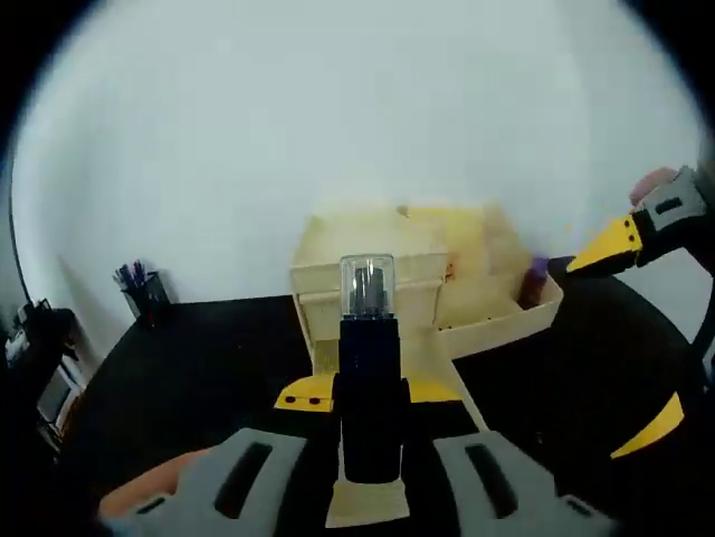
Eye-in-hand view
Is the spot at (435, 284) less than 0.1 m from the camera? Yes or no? no
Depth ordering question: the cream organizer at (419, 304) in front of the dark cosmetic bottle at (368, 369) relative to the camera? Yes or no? no
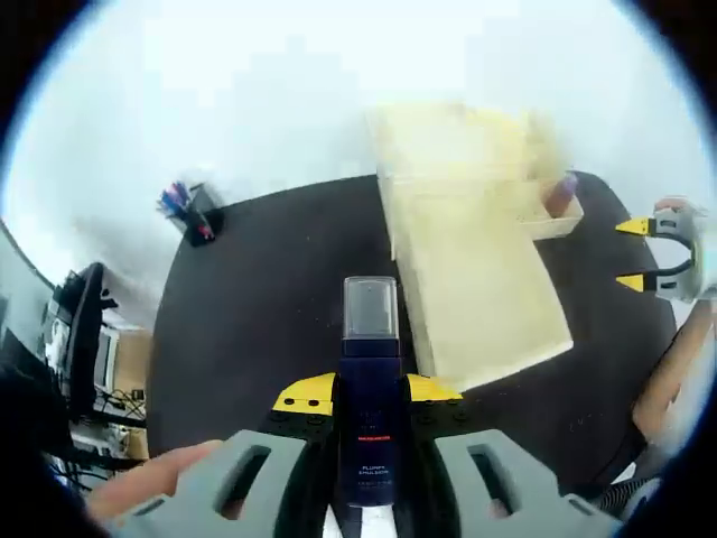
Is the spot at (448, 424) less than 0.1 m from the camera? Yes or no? yes
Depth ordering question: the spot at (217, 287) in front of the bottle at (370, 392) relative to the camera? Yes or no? no
